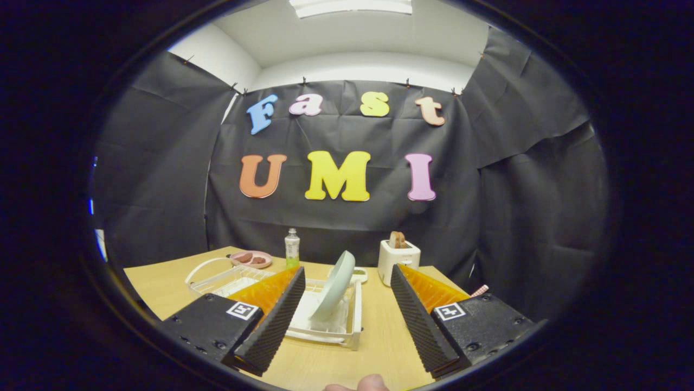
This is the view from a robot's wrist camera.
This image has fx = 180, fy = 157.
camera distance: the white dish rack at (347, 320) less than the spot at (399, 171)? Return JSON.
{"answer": true}

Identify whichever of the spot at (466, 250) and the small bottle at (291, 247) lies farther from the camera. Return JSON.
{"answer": "spot at (466, 250)"}

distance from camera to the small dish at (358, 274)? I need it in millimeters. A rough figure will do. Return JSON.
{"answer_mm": 632}

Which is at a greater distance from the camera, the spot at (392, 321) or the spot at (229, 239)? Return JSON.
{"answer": "spot at (229, 239)"}

